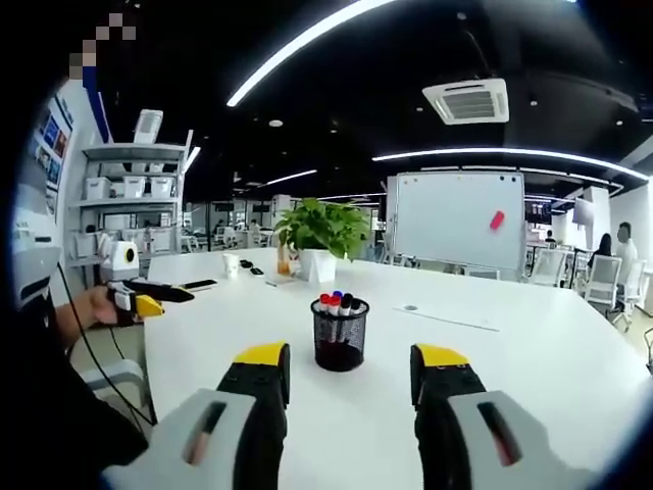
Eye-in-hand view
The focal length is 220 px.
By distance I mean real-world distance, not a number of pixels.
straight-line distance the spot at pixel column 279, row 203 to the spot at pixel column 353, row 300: 5.448 m
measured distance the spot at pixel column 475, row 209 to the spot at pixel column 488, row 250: 0.259 m
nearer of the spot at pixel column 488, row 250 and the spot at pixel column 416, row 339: the spot at pixel column 416, row 339
